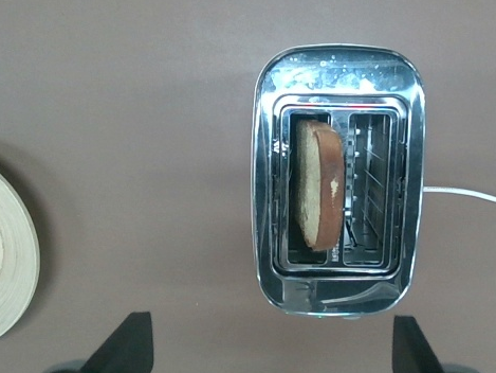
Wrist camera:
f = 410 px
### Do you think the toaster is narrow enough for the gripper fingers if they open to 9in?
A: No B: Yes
B

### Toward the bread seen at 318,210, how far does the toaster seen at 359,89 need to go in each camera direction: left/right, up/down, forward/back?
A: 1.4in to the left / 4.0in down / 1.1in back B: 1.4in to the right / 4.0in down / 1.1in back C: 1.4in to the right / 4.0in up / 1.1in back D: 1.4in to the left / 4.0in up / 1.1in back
A

